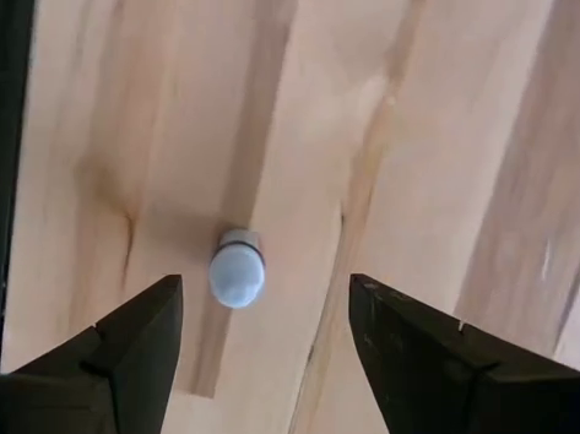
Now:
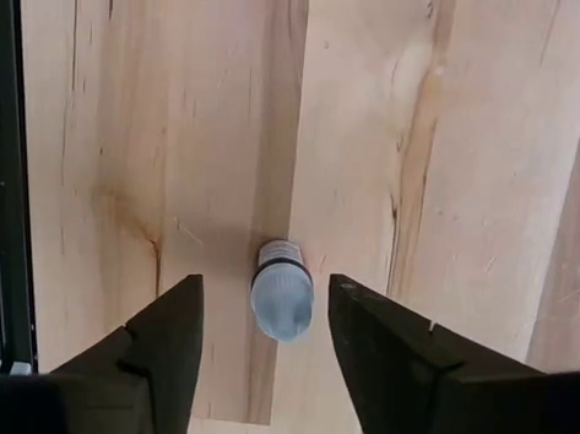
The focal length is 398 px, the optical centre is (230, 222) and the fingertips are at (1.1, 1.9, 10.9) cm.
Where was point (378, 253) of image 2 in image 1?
[326, 249]
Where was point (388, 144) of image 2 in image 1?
[344, 156]
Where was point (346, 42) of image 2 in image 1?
[318, 65]
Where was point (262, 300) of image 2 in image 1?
[220, 273]
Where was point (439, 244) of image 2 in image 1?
[378, 249]
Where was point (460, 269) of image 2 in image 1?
[392, 271]
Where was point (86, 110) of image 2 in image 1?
[83, 95]
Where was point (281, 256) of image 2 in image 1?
[240, 240]
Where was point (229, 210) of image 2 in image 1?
[201, 198]
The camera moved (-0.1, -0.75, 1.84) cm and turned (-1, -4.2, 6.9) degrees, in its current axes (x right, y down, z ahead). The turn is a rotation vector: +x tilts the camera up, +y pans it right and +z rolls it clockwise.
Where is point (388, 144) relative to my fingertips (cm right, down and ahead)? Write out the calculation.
In image 1: (344, 156)
Lens distortion: small
Without the rotation = (344, 156) rotated by (1, 4.2, -6.9) degrees = (367, 132)
Parallax in x = 367 - 388 = -21 px
Pixels from centre = 367 - 230 = 137 px
Depth = (focal length × move right - pixels from centre × move ahead) / parallax = (398 × (-0.1) - 137 × 1.84) / (-21) = (-39.8 - 252.08) / (-21) = -291.88 / (-21) = 13.9 cm
Right of the camera = (x - centre x) × depth / focal length = (388 - 230) × 13.9 / 398 = 5.5 cm
Down from the camera = (y - centre y) × depth / focal length = (144 - 222) × 13.9 / 398 = -2.7 cm
From the fingertips = (right, down, depth) - fingertips = (5.5, -2.7, 13.9) - (1.1, 1.9, 10.9) = (4.4, -4.6, 3.0) cm
Between the fingers? no
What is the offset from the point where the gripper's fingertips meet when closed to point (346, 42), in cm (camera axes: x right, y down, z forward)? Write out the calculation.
In image 1: (318, 65)
Lens distortion: small
Without the rotation = (318, 65) rotated by (1, 4.2, -6.9) degrees = (329, 43)
Parallax in x = 329 - 346 = -17 px
Pixels from centre = 329 - 230 = 99 px
Depth = (focal length × move right - pixels from centre × move ahead) / parallax = (398 × (-0.1) - 99 × 1.84) / (-17) = (-39.8 - 182.16) / (-17) = -221.96 / (-17) = 13.1 cm
Right of the camera = (x - centre x) × depth / focal length = (346 - 230) × 13.1 / 398 = 3.8 cm
Down from the camera = (y - centre y) × depth / focal length = (42 - 222) × 13.1 / 398 = -5.9 cm
From the fingertips = (right, down, depth) - fingertips = (3.8, -5.9, 13.1) - (1.1, 1.9, 10.9) = (2.7, -7.8, 2.2) cm
Between the fingers? no
